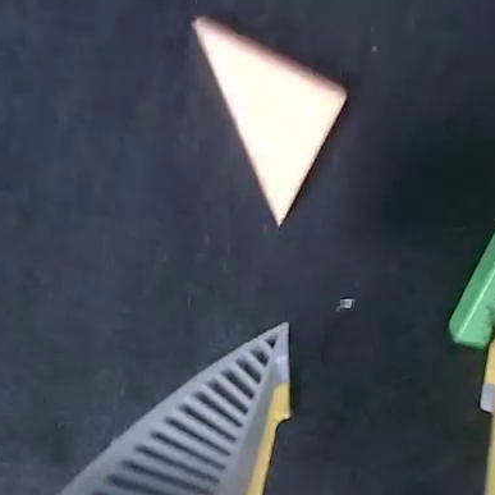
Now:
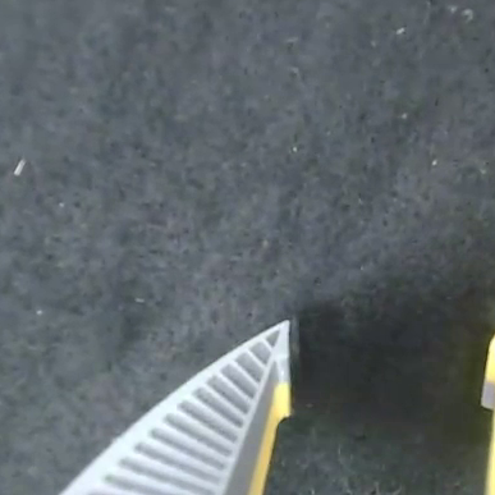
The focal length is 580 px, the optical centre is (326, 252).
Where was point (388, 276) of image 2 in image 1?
hidden
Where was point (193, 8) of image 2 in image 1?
[20, 295]
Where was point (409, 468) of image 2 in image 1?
out of view
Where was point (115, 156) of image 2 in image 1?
[8, 379]
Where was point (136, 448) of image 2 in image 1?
on the gripper
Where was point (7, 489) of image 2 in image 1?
out of view
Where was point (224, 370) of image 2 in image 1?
on the gripper
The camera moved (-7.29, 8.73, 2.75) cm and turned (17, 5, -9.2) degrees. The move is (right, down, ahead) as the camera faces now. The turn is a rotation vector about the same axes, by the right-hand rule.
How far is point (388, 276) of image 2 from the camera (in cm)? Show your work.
Same point in image 1: hidden, so can't triangulate
Depth by eye ≈ 12.5 cm
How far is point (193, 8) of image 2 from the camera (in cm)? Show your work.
Same point in image 1: (20, 295)
Lens distortion: small
With the camera's turn undone = (20, 295) rotated by (-17, -5, 9.2) degrees = (-87, 423)
Disparity in y = 423 − 8 = 415 px
Pixels from centre = 423 − 252 = 171 px
Depth = (focal length × move down − pixels from centre × move ahead) ÷ disparity = (580 × 8.73 − 171 × 2.75) ÷ 415 = (5063.4 − 470.25) ÷ 415 = 4593.15 ÷ 415 = 11.1 cm
